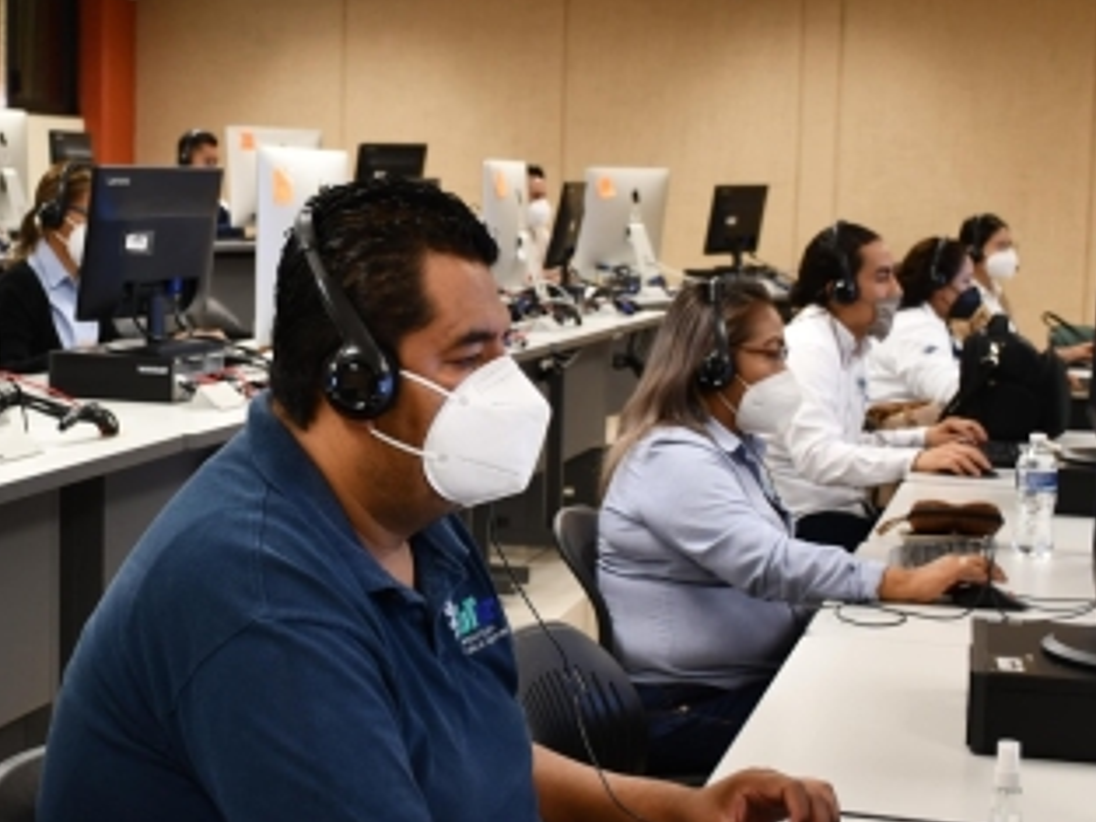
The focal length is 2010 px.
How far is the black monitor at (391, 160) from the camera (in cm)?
869.5
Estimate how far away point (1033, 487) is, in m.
3.465
